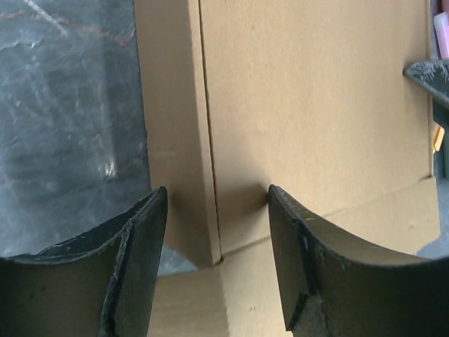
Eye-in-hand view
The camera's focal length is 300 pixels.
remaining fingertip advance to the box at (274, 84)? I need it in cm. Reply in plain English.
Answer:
The remaining forward travel before the fingers are even with the box at (274, 84) is 4.3 centimetres.
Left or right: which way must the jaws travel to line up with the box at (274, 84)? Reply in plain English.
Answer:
Relative to the end effector, the box at (274, 84) falls on the right.
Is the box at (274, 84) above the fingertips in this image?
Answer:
Yes.
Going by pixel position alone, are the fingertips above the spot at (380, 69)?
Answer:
No.
